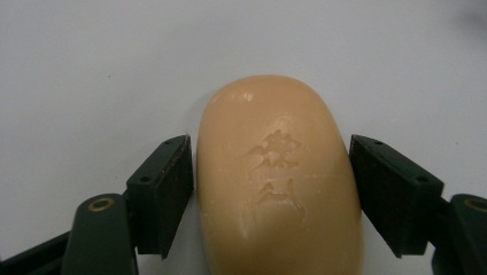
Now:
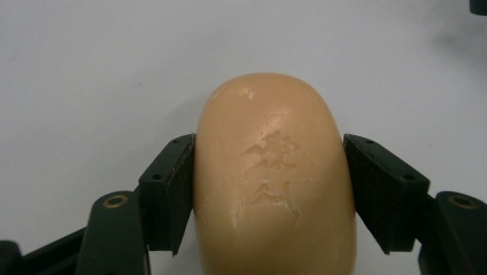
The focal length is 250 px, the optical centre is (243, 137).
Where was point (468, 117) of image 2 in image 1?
out of view
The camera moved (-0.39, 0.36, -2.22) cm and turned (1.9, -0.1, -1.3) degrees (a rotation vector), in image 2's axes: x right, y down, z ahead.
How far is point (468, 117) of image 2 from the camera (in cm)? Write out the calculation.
Same point in image 1: out of view, so can't triangulate
Depth ~ 14.7 cm
